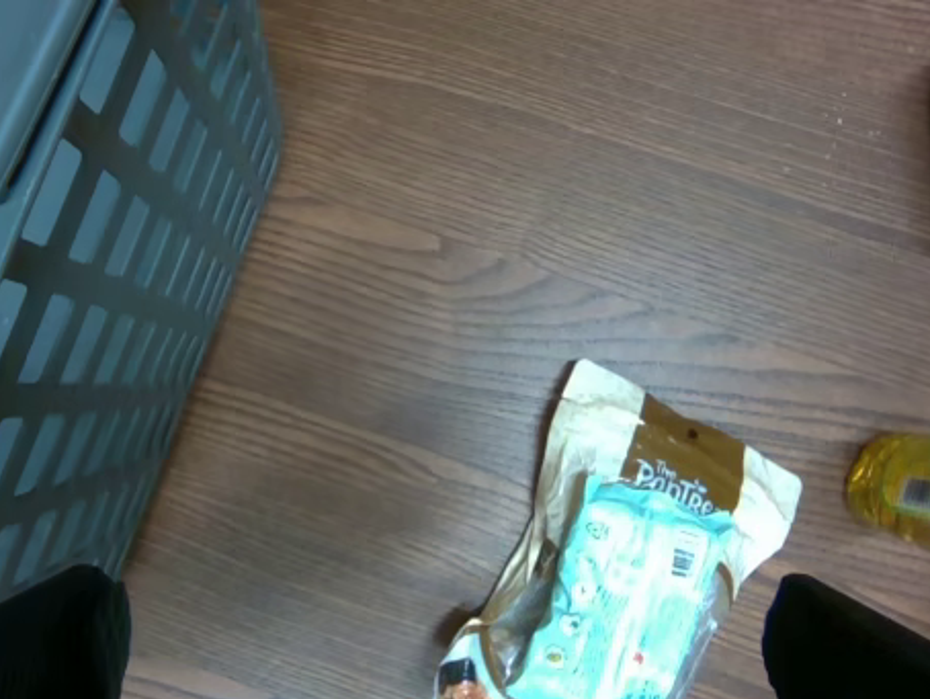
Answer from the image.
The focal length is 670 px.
What's the fingertip-to-target distance if the target is the grey slatted plastic basket at (25,173)? -> Approximately 12.3 cm
